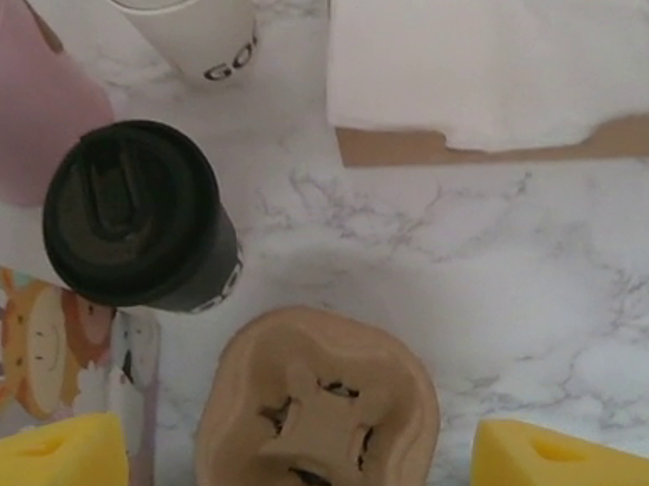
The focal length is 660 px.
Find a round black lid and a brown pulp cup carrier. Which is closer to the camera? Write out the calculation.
Round black lid: at (133, 198), depth ≈ 30.1 cm
Brown pulp cup carrier: at (319, 424), depth ≈ 33.9 cm
Comparison: 30.1 < 33.9
Closer to the camera: round black lid
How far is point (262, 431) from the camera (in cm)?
33.2
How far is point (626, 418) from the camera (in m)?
0.35
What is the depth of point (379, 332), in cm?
31.1
